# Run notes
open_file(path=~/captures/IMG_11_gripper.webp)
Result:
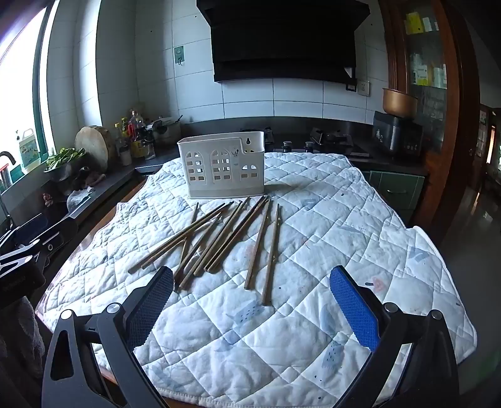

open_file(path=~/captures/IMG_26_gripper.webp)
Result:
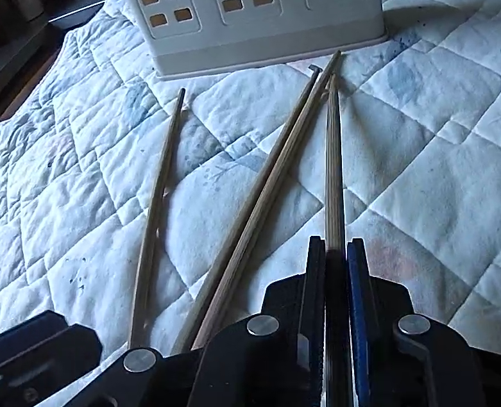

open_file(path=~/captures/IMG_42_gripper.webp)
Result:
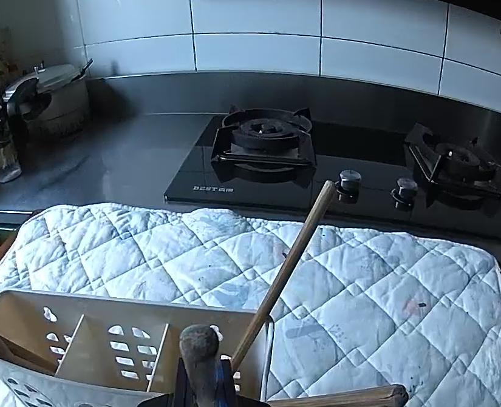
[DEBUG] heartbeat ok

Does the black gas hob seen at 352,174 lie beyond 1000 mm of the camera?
no

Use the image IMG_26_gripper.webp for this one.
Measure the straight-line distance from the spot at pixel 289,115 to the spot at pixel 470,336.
around 167 mm

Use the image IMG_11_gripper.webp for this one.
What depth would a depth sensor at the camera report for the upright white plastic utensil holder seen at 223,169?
around 423 mm

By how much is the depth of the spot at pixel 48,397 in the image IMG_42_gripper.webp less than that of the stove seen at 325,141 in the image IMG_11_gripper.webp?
727 mm

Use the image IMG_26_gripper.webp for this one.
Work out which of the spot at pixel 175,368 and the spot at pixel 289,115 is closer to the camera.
the spot at pixel 175,368

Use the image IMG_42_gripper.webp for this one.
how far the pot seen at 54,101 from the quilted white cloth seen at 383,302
around 865 mm

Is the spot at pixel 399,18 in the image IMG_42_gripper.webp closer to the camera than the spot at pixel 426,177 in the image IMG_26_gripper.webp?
no

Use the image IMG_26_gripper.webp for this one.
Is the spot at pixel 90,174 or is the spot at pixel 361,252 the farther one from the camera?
the spot at pixel 90,174

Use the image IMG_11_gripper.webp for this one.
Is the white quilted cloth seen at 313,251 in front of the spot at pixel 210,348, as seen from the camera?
no

